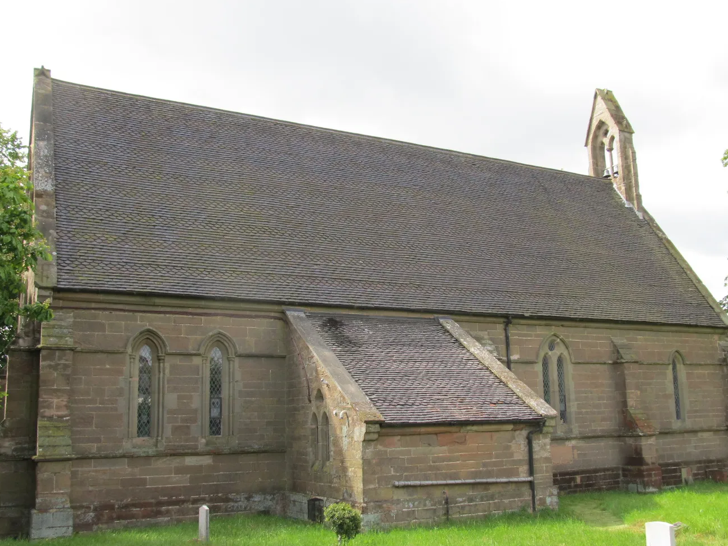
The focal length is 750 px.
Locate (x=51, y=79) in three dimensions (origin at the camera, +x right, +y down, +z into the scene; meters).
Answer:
(-8.49, -5.25, 20.80)

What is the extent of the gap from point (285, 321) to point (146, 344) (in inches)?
126

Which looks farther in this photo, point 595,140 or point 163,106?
point 595,140

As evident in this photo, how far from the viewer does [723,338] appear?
24.6 m

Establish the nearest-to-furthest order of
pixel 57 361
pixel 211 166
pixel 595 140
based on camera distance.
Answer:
1. pixel 57 361
2. pixel 211 166
3. pixel 595 140

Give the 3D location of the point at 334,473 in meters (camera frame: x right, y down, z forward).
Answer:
(-0.61, 4.10, 15.25)

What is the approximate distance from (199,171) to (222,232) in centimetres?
257

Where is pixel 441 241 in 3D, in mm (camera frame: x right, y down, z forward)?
(2300, -929, 22243)

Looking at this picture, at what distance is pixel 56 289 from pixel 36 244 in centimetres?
159

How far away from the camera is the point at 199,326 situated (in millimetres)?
17120

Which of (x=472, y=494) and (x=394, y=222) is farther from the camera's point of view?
(x=394, y=222)

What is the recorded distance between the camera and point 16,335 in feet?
52.5

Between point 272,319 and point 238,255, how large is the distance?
1.89 meters

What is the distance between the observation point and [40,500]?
1423cm

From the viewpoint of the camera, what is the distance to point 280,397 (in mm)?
17718

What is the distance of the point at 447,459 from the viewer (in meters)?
15.1

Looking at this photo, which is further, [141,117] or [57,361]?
[141,117]

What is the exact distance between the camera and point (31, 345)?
15780 millimetres

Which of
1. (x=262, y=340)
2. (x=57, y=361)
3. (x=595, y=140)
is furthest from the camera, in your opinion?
(x=595, y=140)

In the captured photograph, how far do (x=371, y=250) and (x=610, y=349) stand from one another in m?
7.92

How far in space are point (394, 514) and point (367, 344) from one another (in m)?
4.36

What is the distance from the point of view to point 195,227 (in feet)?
61.6

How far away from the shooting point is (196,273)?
57.4 ft
